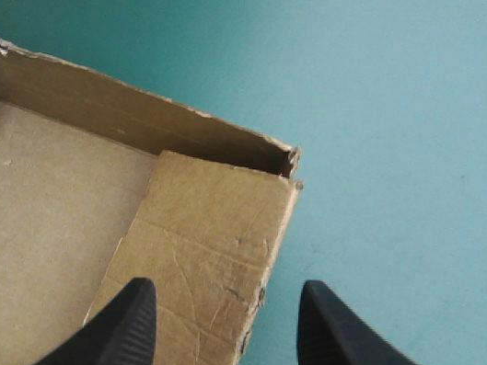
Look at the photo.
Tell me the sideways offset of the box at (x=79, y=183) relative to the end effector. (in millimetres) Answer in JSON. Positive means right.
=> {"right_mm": -104}
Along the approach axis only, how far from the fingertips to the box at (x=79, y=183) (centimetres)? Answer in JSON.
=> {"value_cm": 20.2}
